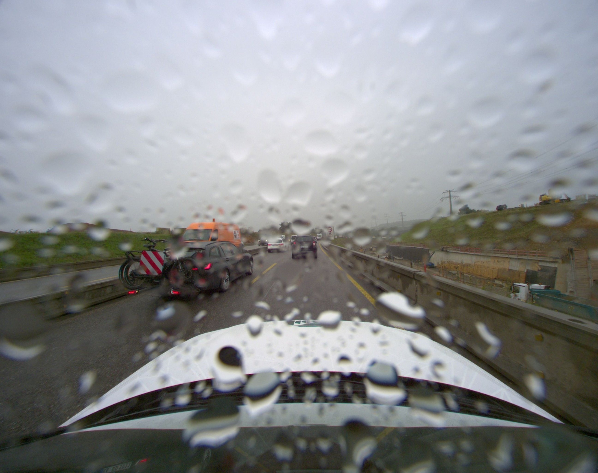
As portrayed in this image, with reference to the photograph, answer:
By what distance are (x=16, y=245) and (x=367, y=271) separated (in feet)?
80.6

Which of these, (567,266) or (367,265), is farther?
(567,266)

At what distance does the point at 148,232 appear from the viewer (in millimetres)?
4733

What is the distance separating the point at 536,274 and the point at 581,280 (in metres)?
4.57

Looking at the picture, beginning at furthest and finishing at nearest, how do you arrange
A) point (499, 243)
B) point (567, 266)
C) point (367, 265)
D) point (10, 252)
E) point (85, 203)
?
point (499, 243) > point (567, 266) > point (10, 252) > point (367, 265) > point (85, 203)

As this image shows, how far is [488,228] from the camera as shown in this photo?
61.8m

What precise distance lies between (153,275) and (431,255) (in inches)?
3004

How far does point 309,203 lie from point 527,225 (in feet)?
166

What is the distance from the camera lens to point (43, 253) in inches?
659

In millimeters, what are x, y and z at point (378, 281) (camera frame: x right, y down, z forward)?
(2202, 1348, 6582)

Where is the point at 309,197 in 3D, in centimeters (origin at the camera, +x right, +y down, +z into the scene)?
(89, -571, 3423)

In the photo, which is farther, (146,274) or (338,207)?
(338,207)

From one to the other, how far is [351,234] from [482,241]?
44140 mm

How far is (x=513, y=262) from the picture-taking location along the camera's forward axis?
135 feet

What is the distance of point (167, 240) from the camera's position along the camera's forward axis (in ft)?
15.7

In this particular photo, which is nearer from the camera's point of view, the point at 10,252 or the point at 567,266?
the point at 10,252

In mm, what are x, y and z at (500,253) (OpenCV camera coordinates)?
(42319, 3772, 48021)

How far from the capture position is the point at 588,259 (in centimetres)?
3283

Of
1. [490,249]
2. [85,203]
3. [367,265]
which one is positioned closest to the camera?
[85,203]

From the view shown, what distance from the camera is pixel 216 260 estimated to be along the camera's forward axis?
5917 millimetres

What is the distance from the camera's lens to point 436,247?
71.3 meters

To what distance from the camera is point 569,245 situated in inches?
1425

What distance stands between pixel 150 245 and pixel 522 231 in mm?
67301
